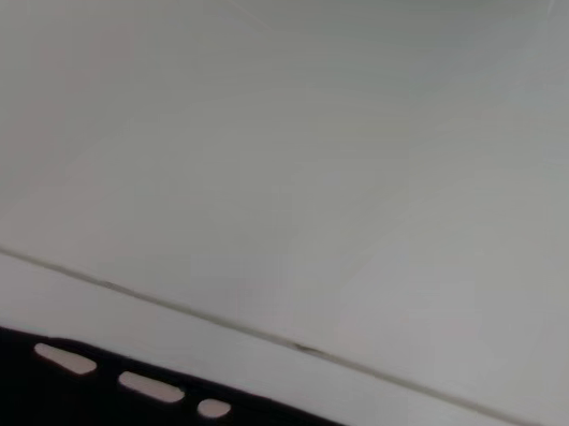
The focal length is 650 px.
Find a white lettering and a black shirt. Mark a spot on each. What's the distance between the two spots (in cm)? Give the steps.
White lettering: at (146, 386), depth ≈ 30.1 cm
Black shirt: at (29, 400), depth ≈ 29.2 cm
Difference in the image plane ≈ 4.9 cm
Depth difference = 30.1 − 29.2 = 0.9 cm
Distance = √(difference in the image plane² + depth difference²) = √(4.9² + 0.9²) = 5.0 cm
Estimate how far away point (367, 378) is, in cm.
31.2
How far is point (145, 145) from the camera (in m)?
0.455
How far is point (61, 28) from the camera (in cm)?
59.1
